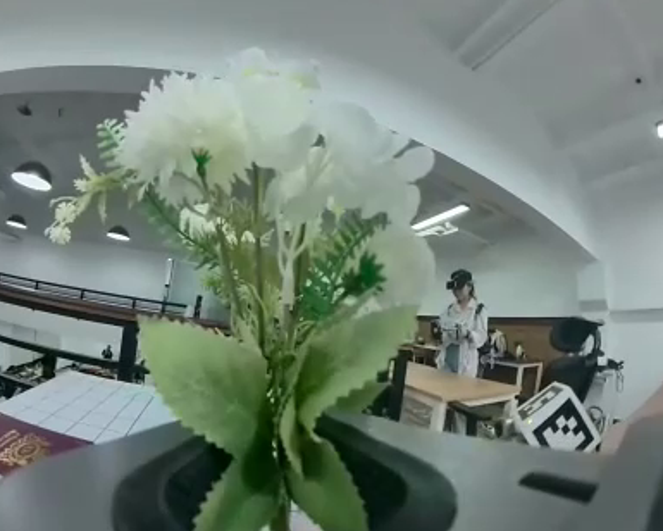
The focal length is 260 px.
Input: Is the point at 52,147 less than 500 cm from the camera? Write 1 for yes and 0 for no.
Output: 1
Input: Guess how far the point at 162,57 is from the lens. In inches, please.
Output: 36.7
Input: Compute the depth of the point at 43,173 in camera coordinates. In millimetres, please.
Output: 1650
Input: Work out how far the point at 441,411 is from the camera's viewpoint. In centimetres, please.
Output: 120.5
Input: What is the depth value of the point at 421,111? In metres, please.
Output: 1.626
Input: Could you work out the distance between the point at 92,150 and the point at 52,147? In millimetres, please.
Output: 640
